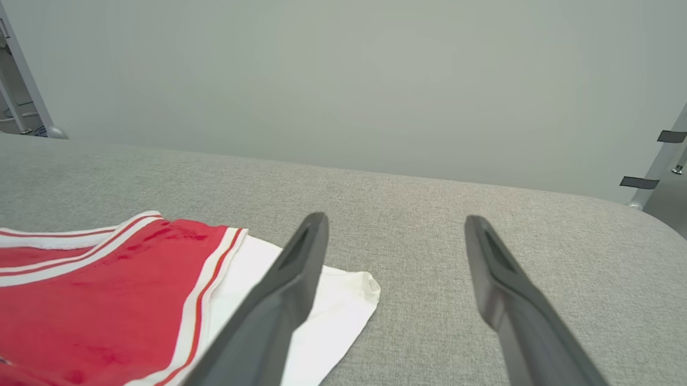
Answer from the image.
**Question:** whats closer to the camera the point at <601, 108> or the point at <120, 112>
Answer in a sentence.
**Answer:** Checking the point at <601, 108> against the point at <120, 112>, the one with less depth is the point at <601, 108>.

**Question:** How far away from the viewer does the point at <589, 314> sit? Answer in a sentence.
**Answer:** Along the camera's viewing axis, the point at <589, 314> is 234 mm out.

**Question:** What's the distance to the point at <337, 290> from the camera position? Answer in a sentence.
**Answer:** The camera sees the point at <337, 290> at a depth of 241 mm.

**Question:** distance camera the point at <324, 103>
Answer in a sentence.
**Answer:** By my estimate, the point at <324, 103> is 610 mm from the camera.

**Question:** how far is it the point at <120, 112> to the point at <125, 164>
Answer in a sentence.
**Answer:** The actual distance between the point at <120, 112> and the point at <125, 164> is close to 390 mm.

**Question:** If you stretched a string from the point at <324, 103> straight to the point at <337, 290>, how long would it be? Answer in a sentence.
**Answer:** Taking depth into account, the point at <324, 103> and the point at <337, 290> are 433 mm apart.

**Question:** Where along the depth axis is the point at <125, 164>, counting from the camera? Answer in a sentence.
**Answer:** By my estimate, the point at <125, 164> is 405 mm from the camera.

